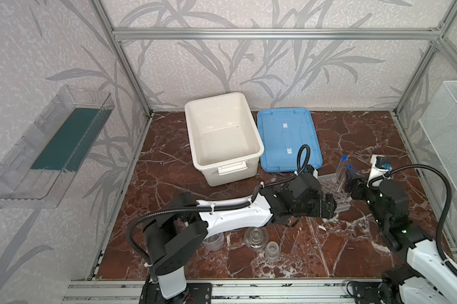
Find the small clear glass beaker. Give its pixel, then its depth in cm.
(273, 254), 82.2 cm
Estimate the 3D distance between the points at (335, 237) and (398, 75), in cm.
74.3
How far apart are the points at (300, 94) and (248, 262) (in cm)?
74.4
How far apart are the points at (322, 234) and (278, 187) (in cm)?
31.9
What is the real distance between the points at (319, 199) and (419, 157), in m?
0.661
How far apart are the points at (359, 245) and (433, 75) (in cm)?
72.2
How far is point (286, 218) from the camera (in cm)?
62.1
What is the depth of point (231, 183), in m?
0.991
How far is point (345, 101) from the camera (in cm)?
125.7
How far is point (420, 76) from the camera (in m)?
1.094
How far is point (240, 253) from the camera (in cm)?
83.8
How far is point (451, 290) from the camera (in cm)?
49.1
